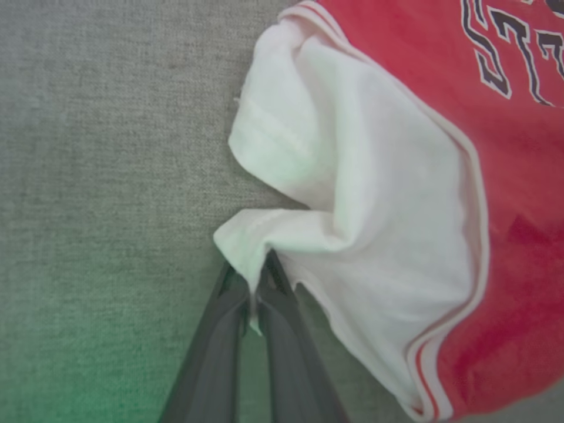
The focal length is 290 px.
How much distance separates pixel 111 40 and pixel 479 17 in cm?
17.0

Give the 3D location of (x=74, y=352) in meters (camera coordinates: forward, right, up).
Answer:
(0.077, -0.059, -0.040)

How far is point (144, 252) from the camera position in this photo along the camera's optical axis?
85 mm

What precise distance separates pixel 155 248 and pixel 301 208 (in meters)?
0.050

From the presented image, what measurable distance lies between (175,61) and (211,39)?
0.017m

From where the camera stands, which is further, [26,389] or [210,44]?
[210,44]

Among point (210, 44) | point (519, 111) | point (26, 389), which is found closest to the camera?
point (26, 389)

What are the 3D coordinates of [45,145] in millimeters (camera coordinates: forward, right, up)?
(79, -71, 20)

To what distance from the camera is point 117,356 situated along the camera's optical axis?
0.080 metres

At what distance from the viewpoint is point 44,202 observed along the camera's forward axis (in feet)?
0.254

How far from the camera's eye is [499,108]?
134 mm

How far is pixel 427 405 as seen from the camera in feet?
0.333

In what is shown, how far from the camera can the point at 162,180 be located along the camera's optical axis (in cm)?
8.9

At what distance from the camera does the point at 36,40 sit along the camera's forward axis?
81 millimetres

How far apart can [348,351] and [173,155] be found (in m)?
0.089

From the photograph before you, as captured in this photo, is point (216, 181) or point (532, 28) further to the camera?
point (532, 28)

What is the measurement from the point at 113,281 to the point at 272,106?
0.074 m

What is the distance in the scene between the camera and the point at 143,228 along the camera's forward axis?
0.086 meters

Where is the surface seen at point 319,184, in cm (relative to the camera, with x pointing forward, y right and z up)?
(9.8, 1.2, 0.9)

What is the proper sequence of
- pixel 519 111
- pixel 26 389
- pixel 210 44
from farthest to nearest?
pixel 519 111, pixel 210 44, pixel 26 389

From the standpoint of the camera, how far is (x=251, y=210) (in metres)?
0.095

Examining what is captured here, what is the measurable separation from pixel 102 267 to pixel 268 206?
0.179ft

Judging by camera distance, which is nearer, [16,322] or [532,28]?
[16,322]
